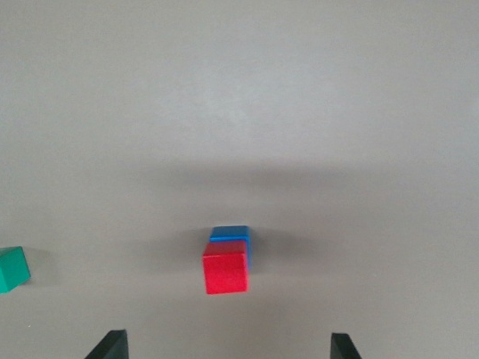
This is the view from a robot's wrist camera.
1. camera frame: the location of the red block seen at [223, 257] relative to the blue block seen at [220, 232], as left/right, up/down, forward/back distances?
11 millimetres to the right, 24 millimetres down and 69 millimetres back
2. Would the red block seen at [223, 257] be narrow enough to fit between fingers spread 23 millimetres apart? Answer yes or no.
no
